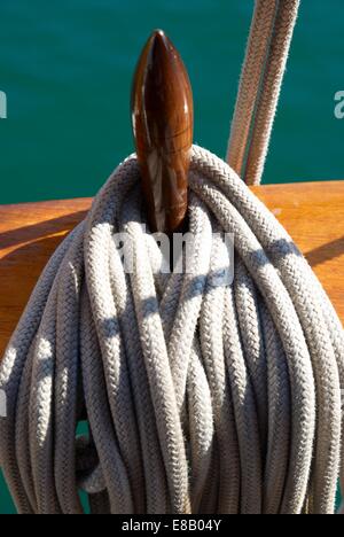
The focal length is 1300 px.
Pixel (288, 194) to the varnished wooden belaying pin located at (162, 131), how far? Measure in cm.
My estimate is 26.6 centimeters.

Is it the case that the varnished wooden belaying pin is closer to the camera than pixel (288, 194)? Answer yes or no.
yes

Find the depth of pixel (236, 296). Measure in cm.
I'd estimate 106.3 centimeters.

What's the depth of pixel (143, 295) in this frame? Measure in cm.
Roughly 104.1 centimeters from the viewpoint.

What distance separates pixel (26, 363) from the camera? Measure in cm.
The depth is 105.6 centimeters.

